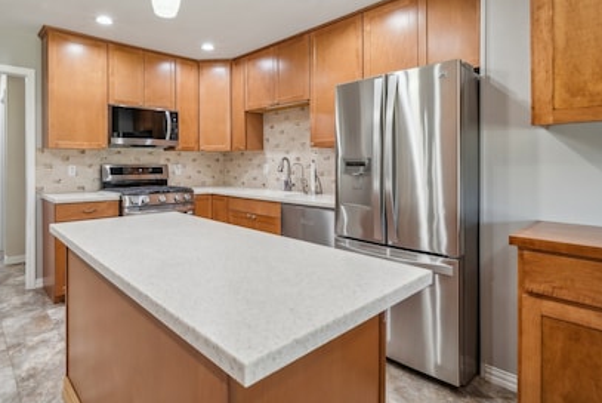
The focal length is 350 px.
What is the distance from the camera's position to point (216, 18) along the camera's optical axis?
2820 mm

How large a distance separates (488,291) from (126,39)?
3607 millimetres

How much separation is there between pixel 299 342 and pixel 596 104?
1.69m

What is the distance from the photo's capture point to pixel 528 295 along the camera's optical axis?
1703mm

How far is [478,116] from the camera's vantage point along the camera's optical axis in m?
2.26

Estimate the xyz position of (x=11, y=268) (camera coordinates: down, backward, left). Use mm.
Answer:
(788, -3654, 3379)

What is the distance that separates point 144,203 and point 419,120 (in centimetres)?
244

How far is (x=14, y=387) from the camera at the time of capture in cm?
181

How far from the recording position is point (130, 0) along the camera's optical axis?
2357 millimetres

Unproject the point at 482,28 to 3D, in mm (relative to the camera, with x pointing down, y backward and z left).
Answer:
(-1021, -2190, -1021)

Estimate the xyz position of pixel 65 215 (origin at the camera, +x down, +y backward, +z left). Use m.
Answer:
(0.12, -2.72, 2.02)

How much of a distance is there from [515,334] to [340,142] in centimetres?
145

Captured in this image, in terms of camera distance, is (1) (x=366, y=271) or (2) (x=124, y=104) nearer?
(1) (x=366, y=271)

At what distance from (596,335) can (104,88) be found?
378cm

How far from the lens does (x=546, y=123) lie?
177cm

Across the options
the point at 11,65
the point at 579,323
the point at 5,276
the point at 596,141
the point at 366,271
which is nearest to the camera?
the point at 366,271

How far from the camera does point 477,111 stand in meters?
2.24

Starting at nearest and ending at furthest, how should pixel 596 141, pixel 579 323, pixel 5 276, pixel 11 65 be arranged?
pixel 579 323 < pixel 596 141 < pixel 11 65 < pixel 5 276

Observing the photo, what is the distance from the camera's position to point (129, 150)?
3.72 m

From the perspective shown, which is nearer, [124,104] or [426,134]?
[426,134]

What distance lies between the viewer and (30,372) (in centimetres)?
195

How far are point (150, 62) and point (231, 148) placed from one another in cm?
132

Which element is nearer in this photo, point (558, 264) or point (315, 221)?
point (558, 264)
